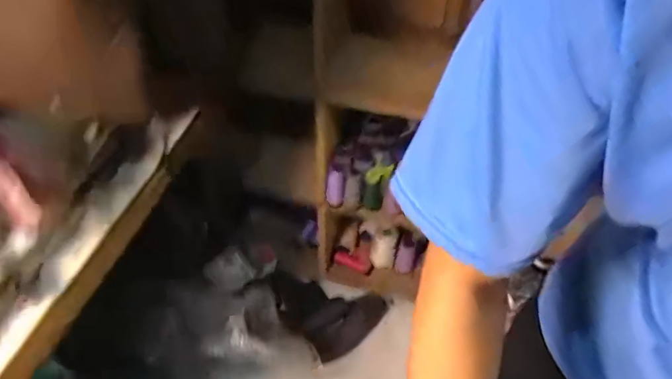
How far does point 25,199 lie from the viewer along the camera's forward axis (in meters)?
0.48

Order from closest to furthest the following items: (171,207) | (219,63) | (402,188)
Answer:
(402,188) → (219,63) → (171,207)

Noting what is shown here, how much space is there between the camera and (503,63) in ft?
0.76

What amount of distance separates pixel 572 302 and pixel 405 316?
865 millimetres

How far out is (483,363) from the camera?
1.107 feet

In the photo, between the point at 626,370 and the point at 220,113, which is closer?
the point at 626,370

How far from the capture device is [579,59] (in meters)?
0.20

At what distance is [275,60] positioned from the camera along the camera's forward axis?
97.2 centimetres

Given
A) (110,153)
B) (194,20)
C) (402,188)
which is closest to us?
(402,188)

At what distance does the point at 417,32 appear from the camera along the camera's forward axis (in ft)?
3.95

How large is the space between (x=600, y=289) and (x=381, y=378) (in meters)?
0.80

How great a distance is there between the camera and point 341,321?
130.9cm

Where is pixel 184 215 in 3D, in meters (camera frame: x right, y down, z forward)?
(-0.403, 0.068, 1.290)

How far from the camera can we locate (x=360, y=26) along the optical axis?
1.00 meters

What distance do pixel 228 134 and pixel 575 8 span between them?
111.9 centimetres

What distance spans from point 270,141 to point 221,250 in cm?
35.3

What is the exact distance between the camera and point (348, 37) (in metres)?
1.00

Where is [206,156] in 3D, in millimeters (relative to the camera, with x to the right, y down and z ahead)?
(-317, -80, 1193)

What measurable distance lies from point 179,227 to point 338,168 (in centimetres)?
49.9

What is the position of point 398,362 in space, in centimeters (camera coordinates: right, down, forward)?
(15.1, 41.9, 117.7)

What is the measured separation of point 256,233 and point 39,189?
89.7 cm

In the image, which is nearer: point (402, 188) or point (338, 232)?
point (402, 188)

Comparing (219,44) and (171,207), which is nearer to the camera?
(219,44)
